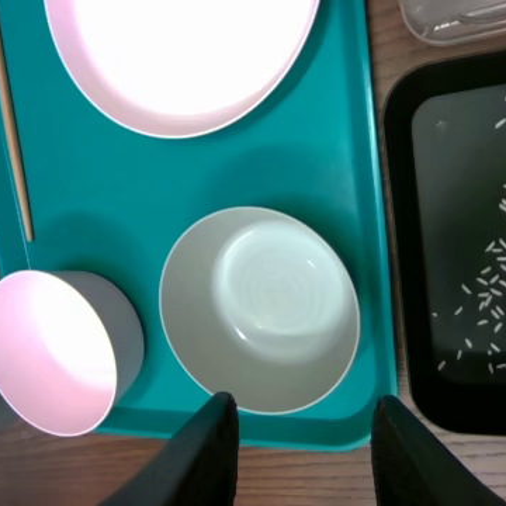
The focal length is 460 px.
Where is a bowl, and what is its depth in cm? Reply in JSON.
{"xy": [61, 325], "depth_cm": 35.2}
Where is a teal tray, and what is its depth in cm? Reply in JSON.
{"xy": [124, 187], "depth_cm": 32.4}
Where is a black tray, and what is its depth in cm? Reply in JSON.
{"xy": [449, 225], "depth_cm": 25.8}
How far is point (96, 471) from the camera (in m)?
0.386
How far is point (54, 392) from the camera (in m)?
0.336
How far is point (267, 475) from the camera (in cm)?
33.0
